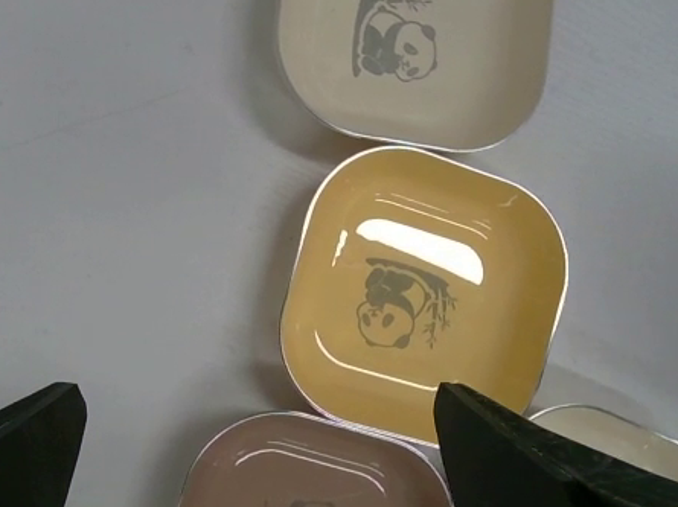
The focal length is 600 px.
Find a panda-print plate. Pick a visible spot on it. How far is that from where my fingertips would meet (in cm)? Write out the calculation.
Where the fingertips would meet: at (256, 396), depth ≈ 14.9 cm
Panda-print plate: at (406, 49), depth ≈ 32.9 cm
Forward = object depth − fingertip depth = 32.9 − 14.9 = 18.0 cm
Right of the fingertips ≈ 7.6 cm
Down from the fingertips ≈ -17.3 cm
Total distance = √(forward² + right² + down²) = √(18.0² + 7.6² + (-17.3)²) = 26.1 cm
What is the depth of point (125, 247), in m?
0.313
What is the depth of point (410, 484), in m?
0.320
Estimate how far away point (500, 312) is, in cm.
33.6
